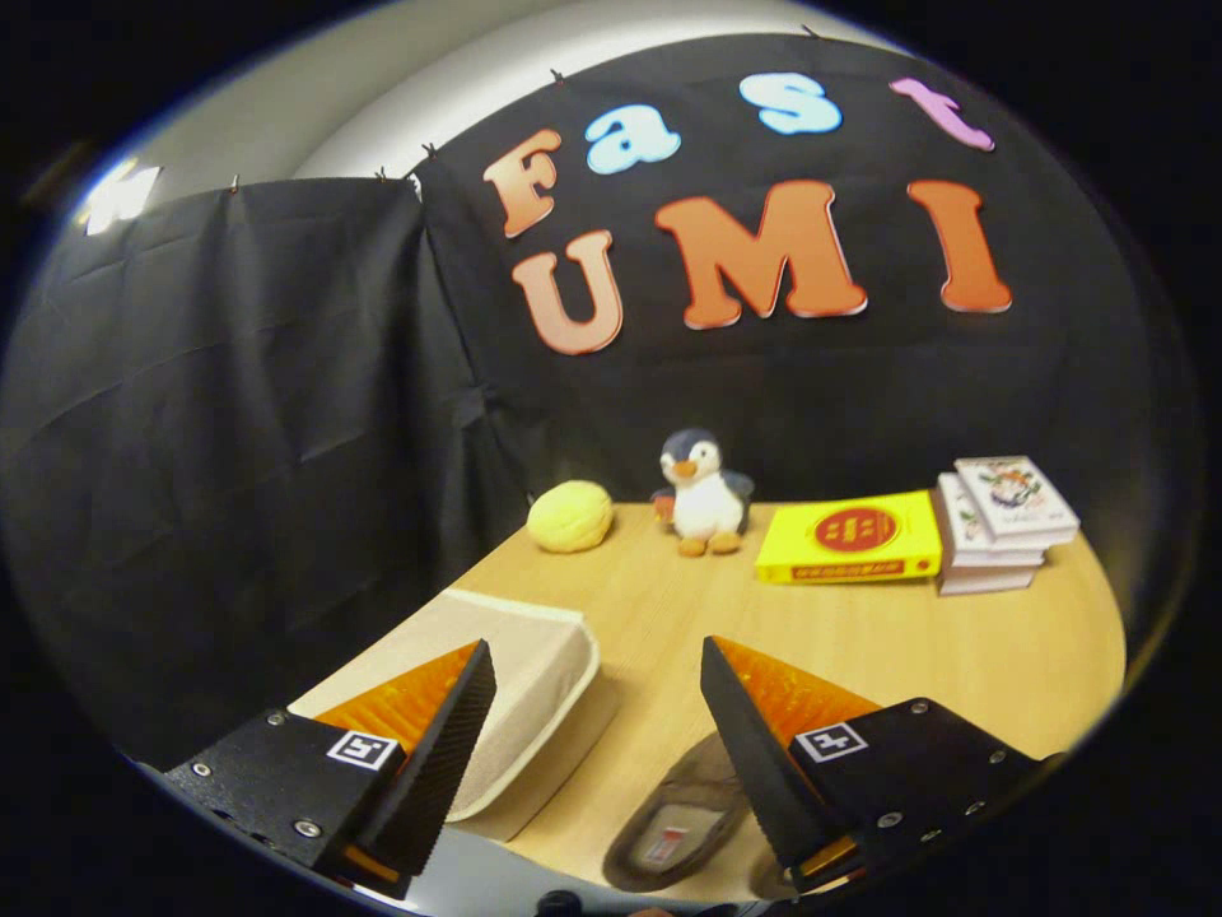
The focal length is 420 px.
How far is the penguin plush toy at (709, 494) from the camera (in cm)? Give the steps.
True size ≈ 14.4 cm
Edge pixels: (668, 488), (748, 500)
Size in the image = √((748 − 668)² + (500 − 488)²) = 81 px
Distance = focal length × true size ÷ size in the image = 420 × 14.4 ÷ 81 = 74.7 cm
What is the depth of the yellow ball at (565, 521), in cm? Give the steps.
True size ≈ 17.4 cm
Edge pixels: (531, 538), (610, 499)
Size in the image = √((610 − 531)² + (538 − 499)²) = 88 px
Distance = focal length × true size ÷ size in the image = 420 × 17.4 ÷ 88 = 83.0 cm
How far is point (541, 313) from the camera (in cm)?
100.2
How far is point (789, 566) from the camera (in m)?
0.53
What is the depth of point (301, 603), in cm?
79.4
